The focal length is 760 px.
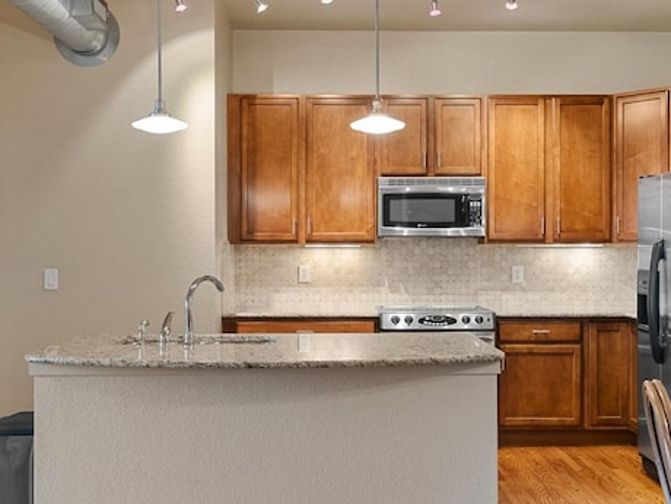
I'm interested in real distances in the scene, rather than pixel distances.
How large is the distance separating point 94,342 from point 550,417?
122 inches

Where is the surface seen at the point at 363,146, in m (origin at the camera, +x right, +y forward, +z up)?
(0.20, 5.20, 0.72)

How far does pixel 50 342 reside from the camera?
4716 millimetres

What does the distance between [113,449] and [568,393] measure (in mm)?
3120

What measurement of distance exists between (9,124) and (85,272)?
1018 millimetres

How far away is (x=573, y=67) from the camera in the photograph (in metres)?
5.54

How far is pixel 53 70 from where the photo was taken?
4674 mm

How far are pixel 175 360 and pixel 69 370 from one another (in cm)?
52

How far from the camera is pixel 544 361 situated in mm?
4983

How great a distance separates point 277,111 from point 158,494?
2906 millimetres

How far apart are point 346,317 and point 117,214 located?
1.60 meters

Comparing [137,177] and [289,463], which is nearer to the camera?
[289,463]

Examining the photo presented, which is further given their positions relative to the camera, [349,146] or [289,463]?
[349,146]

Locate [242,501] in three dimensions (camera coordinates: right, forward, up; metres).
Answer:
(-0.37, 3.04, -0.99)

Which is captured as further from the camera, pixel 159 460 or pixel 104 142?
pixel 104 142

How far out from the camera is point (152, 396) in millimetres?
3029

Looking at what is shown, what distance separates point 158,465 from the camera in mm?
3031

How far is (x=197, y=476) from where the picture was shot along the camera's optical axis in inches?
119

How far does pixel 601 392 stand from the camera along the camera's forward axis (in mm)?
4986

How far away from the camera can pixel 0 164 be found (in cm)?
468

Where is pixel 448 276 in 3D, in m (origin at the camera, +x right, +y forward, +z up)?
(0.83, 5.57, -0.18)
